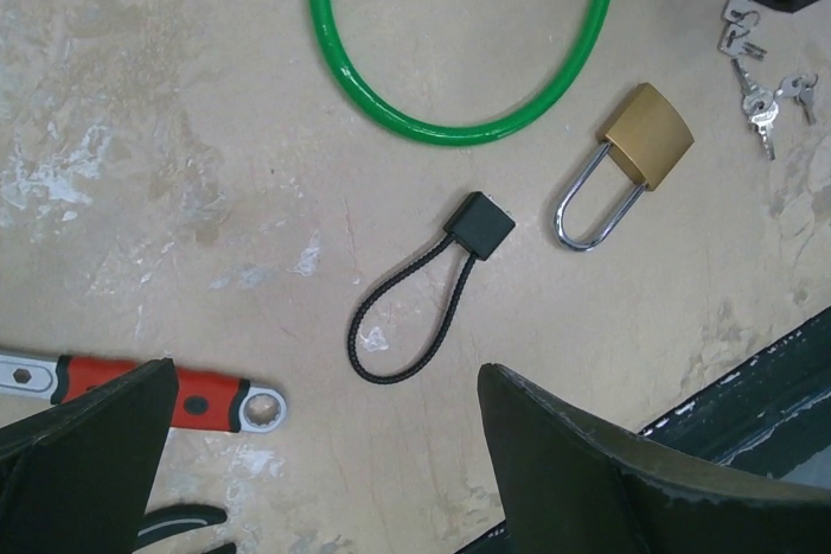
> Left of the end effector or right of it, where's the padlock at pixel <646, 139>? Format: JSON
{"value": "right"}
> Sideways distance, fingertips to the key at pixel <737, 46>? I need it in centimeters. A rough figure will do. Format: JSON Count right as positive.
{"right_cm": 28}
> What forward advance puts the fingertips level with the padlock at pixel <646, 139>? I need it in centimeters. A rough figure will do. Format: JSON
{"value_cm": 21}
